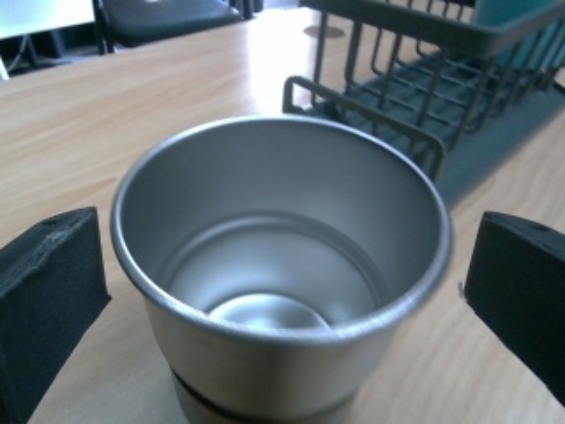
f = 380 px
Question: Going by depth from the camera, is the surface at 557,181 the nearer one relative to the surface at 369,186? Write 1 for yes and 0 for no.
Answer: 0

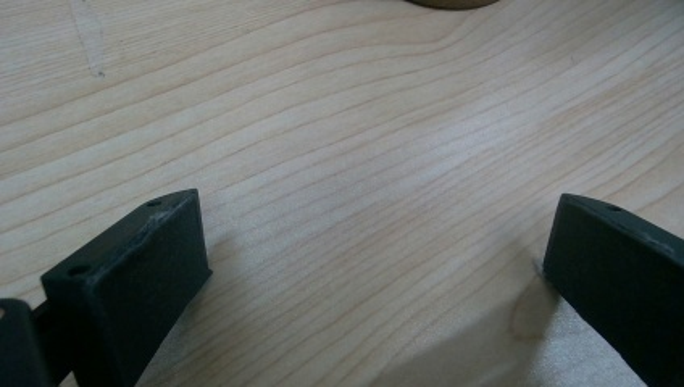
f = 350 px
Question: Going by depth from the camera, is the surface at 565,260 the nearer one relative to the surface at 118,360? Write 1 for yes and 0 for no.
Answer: 0

